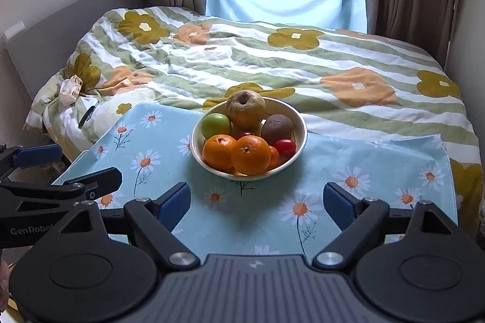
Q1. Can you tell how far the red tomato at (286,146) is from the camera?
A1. 39.7 centimeters.

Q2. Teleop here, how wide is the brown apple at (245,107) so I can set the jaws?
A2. 7.0 centimeters.

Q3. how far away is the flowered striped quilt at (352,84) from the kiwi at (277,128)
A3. 58.0 centimeters.

